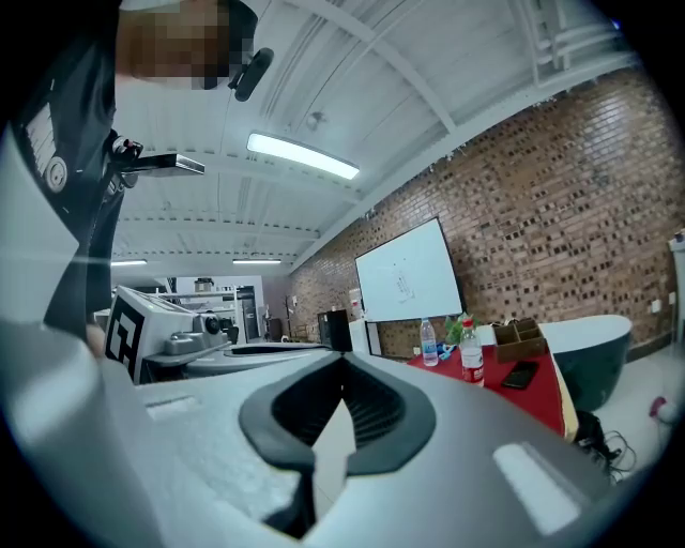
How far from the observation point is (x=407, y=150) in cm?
185.3

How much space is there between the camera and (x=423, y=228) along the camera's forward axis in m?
1.472

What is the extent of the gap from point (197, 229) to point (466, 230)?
13.285ft

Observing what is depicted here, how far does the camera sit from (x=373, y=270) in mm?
2004

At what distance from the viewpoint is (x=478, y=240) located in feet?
4.222

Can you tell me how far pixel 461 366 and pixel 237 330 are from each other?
303.4 cm

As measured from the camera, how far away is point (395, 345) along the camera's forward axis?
6.858ft

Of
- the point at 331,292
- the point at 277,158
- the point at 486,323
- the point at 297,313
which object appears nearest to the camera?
the point at 486,323

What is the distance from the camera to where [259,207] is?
248.4 cm

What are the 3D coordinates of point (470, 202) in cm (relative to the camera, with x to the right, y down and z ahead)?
(128.2, -70.7, 132.0)

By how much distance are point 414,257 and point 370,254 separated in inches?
24.02

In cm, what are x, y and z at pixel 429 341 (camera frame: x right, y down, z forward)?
(38.8, 31.5, 64.9)

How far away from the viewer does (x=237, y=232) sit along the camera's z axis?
276.0 centimetres

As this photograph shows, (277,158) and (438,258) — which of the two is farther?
(277,158)

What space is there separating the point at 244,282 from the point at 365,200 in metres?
5.660

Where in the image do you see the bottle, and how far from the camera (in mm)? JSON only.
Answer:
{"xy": [469, 354], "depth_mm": 395}

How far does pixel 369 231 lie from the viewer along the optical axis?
8.053ft

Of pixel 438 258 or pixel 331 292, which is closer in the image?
pixel 438 258
